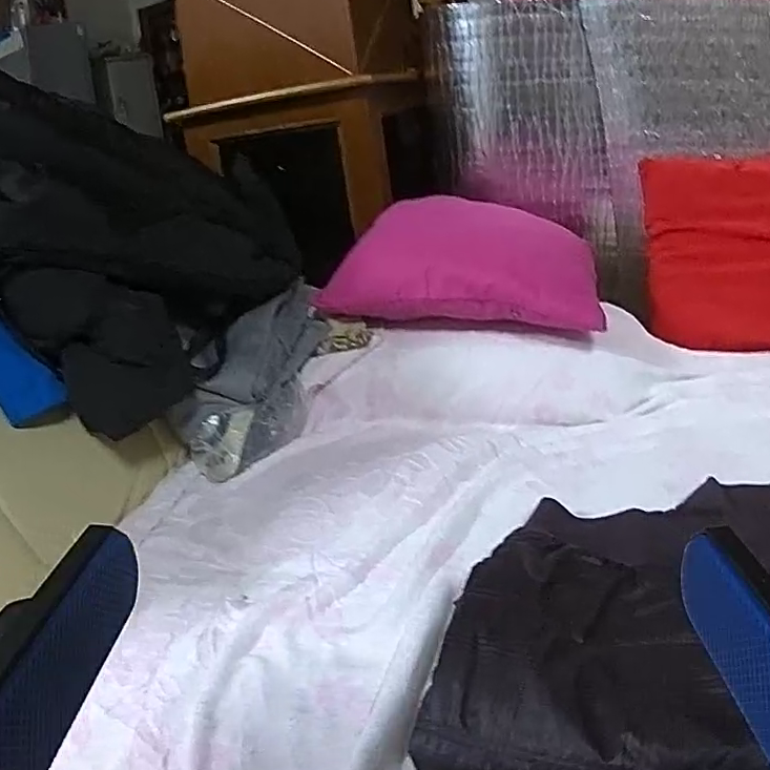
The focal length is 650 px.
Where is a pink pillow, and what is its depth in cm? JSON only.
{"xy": [439, 255], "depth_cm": 88.2}
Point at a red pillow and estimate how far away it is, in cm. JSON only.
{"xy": [749, 242], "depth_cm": 98.7}
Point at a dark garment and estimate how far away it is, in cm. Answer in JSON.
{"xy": [574, 682], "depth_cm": 36.6}
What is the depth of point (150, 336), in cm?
71.7
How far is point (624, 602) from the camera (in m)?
0.444
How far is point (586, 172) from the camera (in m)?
1.186
